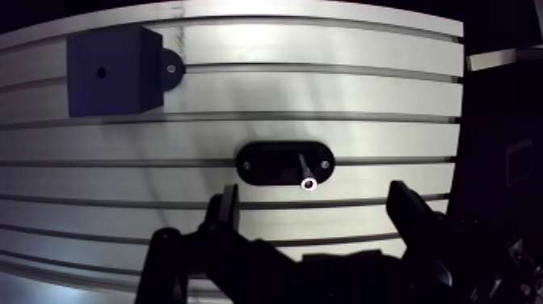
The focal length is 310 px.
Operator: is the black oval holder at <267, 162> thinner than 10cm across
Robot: yes
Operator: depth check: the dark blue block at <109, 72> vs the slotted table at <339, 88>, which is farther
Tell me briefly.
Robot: My answer is the slotted table.
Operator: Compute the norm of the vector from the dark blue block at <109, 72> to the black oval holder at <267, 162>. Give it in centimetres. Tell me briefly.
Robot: My estimate is 17.3cm.
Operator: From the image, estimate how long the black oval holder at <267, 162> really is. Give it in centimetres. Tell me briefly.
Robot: Roughly 10.4cm.
